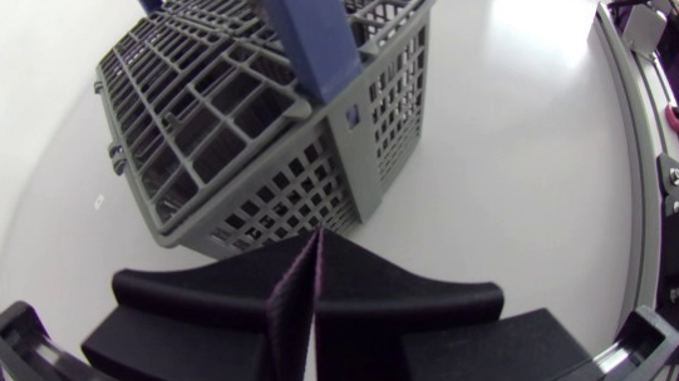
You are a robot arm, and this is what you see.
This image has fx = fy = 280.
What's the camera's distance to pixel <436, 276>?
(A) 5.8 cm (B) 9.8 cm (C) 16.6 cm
C
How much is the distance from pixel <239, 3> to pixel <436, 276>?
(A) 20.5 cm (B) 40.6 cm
A
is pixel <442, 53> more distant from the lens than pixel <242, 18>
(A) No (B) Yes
B
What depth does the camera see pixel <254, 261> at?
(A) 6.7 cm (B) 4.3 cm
A
